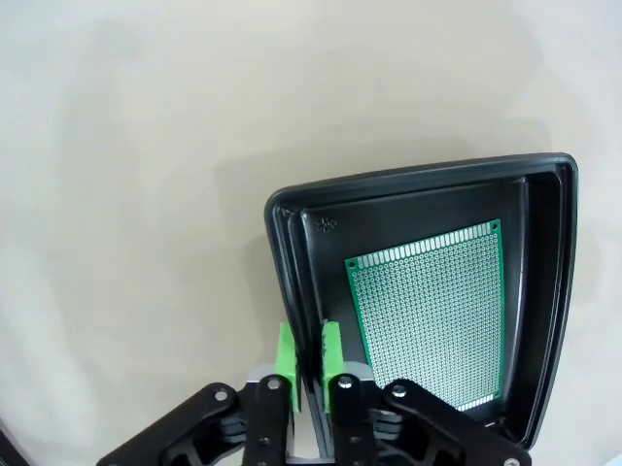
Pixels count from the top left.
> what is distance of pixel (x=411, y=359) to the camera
Somewhere near 17.5 centimetres.
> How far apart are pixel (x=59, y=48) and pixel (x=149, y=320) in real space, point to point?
15.1 centimetres
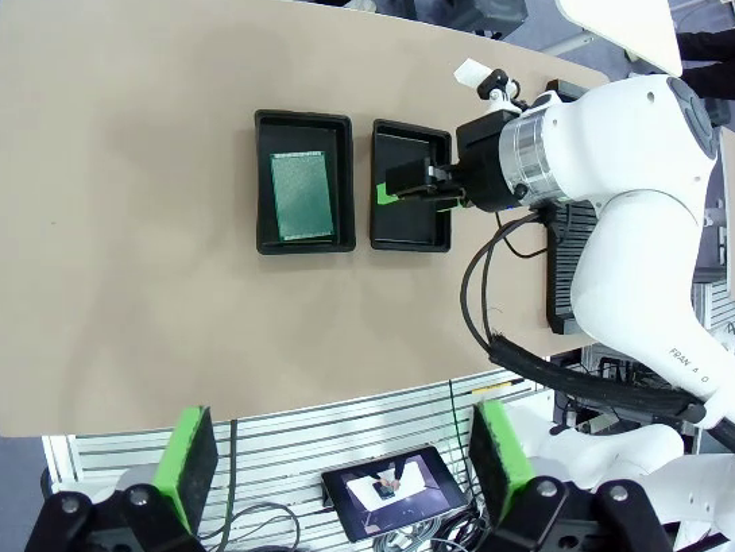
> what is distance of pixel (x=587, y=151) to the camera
Somewhere near 34.9 centimetres.
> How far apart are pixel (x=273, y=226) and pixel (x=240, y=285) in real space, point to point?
9.1 centimetres
